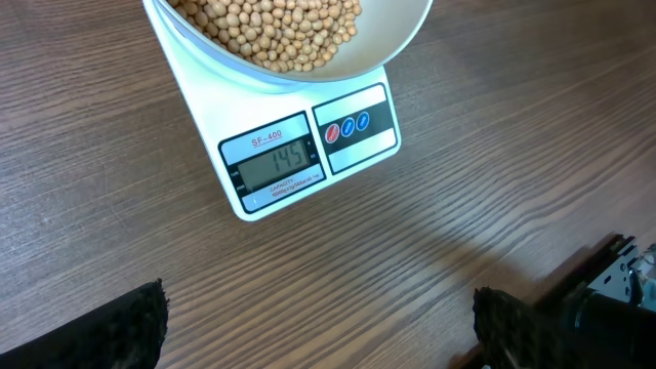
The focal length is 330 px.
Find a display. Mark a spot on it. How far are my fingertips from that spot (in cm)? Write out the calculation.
Where the fingertips would meet: pixel (325, 303), depth ≈ 9.5 cm
Display: pixel (268, 168), depth ≈ 23.9 cm
Forward = object depth − fingertip depth = 23.9 − 9.5 = 14.4 cm
Right of the fingertips ≈ -4.3 cm
Down from the fingertips ≈ -4.6 cm
Distance = √(forward² + right² + down²) = √(14.4² + (-4.3)² + (-4.6)²) = 15.7 cm
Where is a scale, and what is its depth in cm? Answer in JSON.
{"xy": [294, 134], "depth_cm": 24.3}
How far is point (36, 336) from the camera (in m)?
0.204
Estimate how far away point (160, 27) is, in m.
0.201
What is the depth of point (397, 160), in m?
0.307
